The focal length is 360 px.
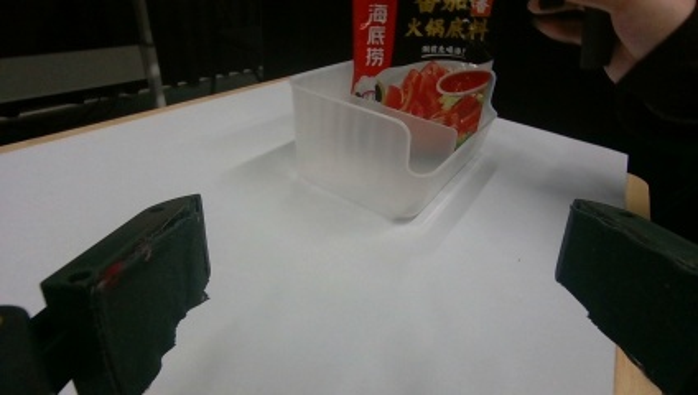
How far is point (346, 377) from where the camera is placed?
0.188m

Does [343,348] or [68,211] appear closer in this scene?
[343,348]

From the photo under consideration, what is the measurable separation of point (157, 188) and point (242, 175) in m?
0.075

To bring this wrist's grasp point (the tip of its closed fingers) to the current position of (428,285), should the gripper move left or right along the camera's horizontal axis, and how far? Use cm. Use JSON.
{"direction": "right", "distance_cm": 4.6}

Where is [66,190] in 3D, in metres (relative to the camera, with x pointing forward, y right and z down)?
(0.296, -0.235, -0.006)

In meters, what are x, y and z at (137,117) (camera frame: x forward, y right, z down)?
(0.439, -0.260, -0.099)

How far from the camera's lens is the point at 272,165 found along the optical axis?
1.199 ft

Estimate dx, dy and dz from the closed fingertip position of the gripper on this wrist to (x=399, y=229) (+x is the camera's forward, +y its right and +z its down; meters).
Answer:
(0.185, 0.032, 0.020)

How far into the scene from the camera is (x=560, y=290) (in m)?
0.258

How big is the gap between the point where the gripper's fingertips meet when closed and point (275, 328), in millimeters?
130

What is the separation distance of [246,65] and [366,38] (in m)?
2.457

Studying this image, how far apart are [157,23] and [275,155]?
2121 millimetres

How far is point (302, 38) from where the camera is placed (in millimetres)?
1450

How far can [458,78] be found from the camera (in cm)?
34.9

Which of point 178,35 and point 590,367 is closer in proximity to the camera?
point 590,367

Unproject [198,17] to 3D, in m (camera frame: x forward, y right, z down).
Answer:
(2.154, -0.907, -1.096)

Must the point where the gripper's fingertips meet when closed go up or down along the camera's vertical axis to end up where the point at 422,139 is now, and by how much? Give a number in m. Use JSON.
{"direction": "up", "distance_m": 0.062}

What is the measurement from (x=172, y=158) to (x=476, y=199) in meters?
0.305

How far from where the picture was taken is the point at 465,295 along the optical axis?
0.803 feet

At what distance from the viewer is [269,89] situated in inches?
22.02

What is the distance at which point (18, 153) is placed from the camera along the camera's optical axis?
333 millimetres

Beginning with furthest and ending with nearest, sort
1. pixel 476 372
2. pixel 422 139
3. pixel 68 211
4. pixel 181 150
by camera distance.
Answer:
pixel 181 150 → pixel 422 139 → pixel 68 211 → pixel 476 372

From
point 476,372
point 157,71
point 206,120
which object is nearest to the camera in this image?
point 476,372

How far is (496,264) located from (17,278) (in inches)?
12.72

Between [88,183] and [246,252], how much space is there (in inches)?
6.59

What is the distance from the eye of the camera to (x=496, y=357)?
0.207 meters

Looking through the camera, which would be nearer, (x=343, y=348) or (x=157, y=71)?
(x=343, y=348)
